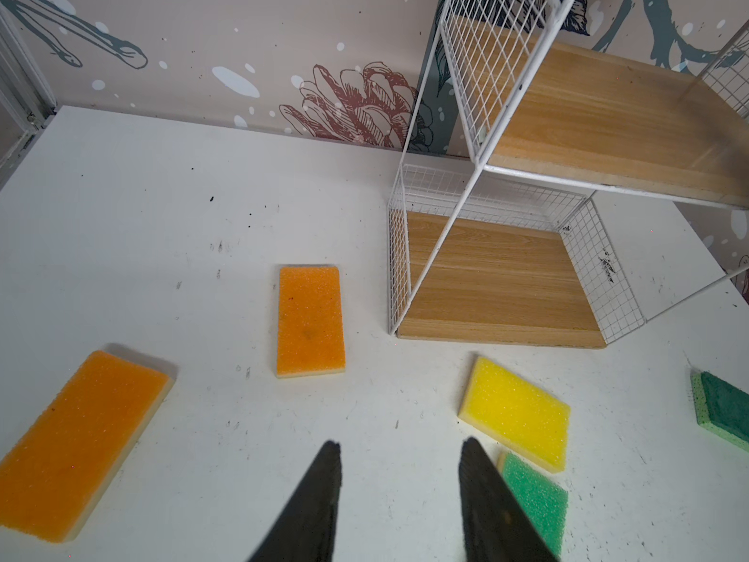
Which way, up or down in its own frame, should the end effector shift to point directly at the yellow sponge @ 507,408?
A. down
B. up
A. down
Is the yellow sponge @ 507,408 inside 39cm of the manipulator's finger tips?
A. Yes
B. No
A. Yes
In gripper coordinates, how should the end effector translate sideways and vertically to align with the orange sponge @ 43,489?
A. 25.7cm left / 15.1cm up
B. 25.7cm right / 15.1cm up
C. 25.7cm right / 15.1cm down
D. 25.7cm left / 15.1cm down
D. 25.7cm left / 15.1cm down
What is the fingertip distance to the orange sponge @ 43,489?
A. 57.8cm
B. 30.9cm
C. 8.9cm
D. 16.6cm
B. 30.9cm
